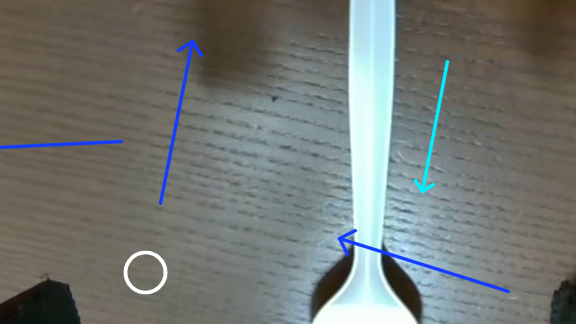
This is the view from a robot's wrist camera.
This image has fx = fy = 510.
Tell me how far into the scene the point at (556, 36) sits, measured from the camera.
Around 12.1 cm.
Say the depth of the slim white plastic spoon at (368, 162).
Around 14.3 cm.
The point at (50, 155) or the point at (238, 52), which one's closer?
The point at (238, 52).
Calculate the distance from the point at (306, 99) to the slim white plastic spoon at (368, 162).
Around 2.5 cm.
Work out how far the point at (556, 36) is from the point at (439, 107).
Around 3.3 cm.
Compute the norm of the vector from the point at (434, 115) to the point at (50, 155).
Around 11.5 cm.
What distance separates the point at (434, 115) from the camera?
Around 13.5 cm.
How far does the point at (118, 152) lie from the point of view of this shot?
Around 15.4 cm.
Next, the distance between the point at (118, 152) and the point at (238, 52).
Around 5.0 cm.
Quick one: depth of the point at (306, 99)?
Around 13.8 cm.
